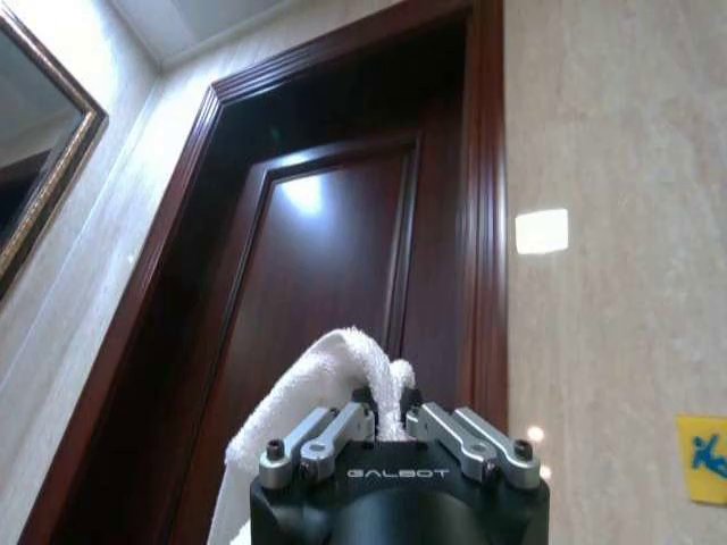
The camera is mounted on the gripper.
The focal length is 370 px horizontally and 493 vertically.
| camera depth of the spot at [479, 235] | 514 mm |
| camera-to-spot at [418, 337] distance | 615 mm |
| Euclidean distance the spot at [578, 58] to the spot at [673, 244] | 284 mm |
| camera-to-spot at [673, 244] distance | 416 mm |
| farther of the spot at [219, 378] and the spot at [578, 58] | the spot at [219, 378] |
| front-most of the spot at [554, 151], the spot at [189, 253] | the spot at [554, 151] |
